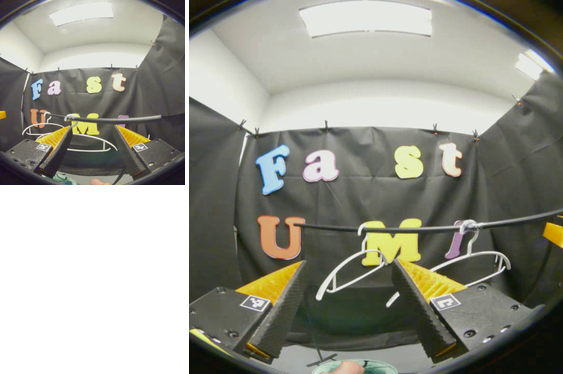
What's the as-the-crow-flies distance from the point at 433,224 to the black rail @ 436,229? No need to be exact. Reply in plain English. Between the point at 433,224 and the black rail @ 436,229, the distance is 0.56 m.
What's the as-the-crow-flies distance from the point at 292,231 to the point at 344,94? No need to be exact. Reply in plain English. Between the point at 292,231 and the point at 344,94, the distance is 1.71 m.
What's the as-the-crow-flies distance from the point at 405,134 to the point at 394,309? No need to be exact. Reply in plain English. Between the point at 405,134 and the point at 394,309, the distance is 1.20 m.
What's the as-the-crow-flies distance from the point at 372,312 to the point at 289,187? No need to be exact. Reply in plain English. Between the point at 372,312 and the point at 289,187, the distance is 0.95 m.
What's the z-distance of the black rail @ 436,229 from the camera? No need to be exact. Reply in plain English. The estimated depth of the black rail @ 436,229 from the camera is 0.33 m.
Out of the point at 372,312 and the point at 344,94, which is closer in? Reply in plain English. Between the point at 372,312 and the point at 344,94, the one more in the foreground is the point at 372,312.
